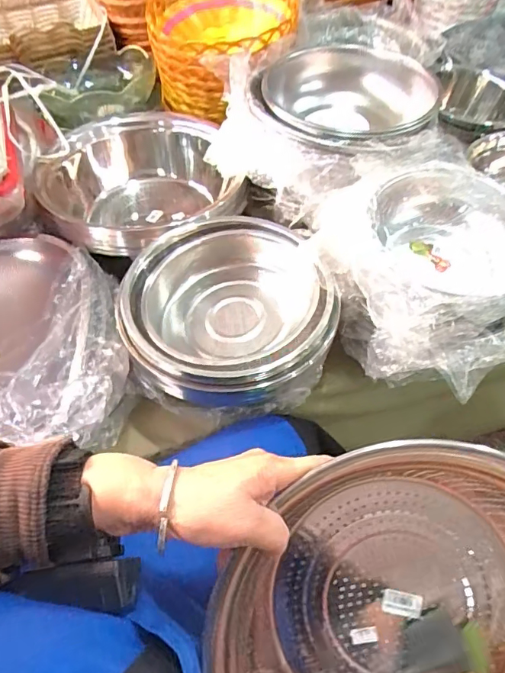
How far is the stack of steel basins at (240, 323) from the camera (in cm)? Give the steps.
Edge pixels: (115, 312), (339, 312)
True span ~ 28.8 cm
Span in the image = 339 - 115 = 224 px
Focal length ~ 480 px
Depth = focal length * true span / span in the image = 480 * 28.8 / 224 = 61.7 cm
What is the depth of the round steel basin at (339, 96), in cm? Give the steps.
Edge pixels: (261, 96), (440, 96)
True span ~ 29.5 cm
Span in the image = 440 - 261 = 179 px
Depth = focal length * true span / span in the image = 480 * 29.5 / 179 = 79.1 cm
